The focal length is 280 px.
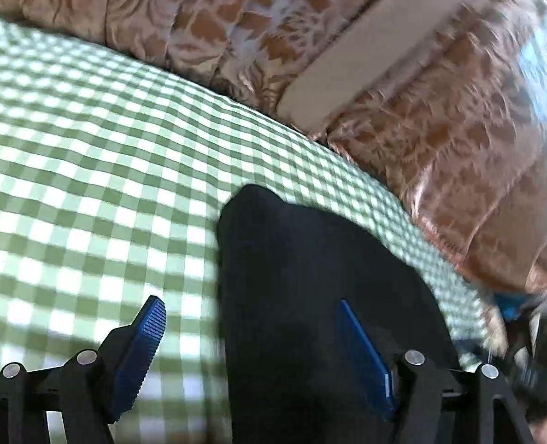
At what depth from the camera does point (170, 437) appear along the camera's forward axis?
0.118m

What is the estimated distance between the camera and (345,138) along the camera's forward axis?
516 mm

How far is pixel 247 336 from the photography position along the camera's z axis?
0.505 feet

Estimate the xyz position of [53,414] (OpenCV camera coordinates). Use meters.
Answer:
(-0.110, 0.098, 0.086)

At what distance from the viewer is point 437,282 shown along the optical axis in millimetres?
512

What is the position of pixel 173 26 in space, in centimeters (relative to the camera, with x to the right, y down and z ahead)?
(-12.6, -26.3, 29.5)

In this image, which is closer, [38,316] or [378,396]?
[378,396]

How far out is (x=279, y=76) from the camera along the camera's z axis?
394mm

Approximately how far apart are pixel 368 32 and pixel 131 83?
0.317m

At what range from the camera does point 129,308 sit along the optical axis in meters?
0.152

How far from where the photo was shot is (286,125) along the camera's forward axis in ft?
1.548

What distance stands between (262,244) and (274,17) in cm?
30.0

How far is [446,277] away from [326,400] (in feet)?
1.871

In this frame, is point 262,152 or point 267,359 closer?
point 267,359

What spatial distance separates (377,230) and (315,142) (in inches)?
7.47

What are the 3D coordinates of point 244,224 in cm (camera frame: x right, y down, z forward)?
(-2.1, 0.2, 21.2)

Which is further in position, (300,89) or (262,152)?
(300,89)

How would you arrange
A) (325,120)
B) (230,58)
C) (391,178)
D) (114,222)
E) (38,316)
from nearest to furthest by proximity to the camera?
(38,316), (114,222), (230,58), (325,120), (391,178)

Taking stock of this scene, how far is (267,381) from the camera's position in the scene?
13.4 cm

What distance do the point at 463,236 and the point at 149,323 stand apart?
0.709 meters

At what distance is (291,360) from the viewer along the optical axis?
0.468 ft

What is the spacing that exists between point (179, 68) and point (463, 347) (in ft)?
2.358

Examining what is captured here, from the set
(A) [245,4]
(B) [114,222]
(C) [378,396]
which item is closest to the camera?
(C) [378,396]
